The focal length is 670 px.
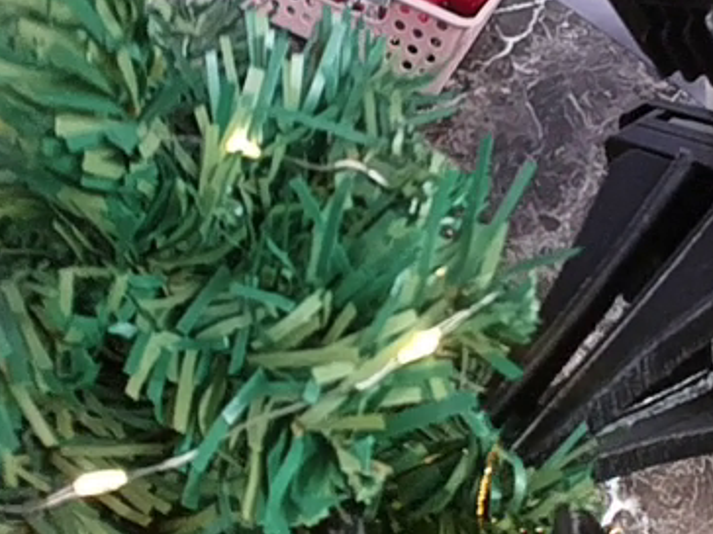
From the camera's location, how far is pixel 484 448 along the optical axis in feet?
0.395

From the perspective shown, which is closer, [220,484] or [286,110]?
[220,484]

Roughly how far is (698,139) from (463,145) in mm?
343

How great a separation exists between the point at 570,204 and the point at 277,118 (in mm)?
400

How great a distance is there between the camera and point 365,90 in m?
0.116

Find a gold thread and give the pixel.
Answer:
(486, 486)

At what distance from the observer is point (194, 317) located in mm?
96

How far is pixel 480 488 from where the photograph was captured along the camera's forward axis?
0.388 feet

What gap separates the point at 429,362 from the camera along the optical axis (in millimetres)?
94

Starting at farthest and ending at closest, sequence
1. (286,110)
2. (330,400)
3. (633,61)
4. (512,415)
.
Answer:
(633,61) → (512,415) → (286,110) → (330,400)

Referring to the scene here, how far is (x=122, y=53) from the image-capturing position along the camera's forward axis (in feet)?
0.289

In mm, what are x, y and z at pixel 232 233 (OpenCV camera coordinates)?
(-20, -5, 105)

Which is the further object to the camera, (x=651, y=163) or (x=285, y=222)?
(x=651, y=163)

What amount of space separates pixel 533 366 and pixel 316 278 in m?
0.061

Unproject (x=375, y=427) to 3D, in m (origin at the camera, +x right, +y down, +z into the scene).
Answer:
(0.002, 0.022, 0.089)

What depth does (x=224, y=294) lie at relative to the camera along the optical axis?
9.9 centimetres

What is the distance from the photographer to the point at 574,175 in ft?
1.616

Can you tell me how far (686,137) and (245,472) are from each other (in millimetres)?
129
